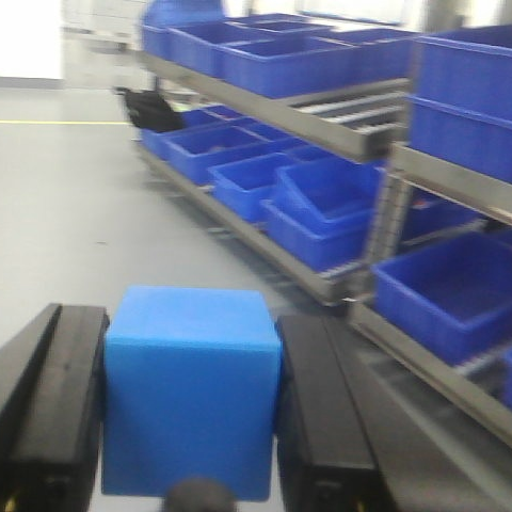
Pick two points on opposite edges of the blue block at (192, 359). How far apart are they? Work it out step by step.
Physical size ≈ 4.3 cm
Endpoints: (187, 476), (195, 289)
Size in pixels = √((195 − 187)² + (476 − 289)²) = 187 px
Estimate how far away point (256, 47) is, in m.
2.31
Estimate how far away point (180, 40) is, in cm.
254.5
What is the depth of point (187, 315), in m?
0.12
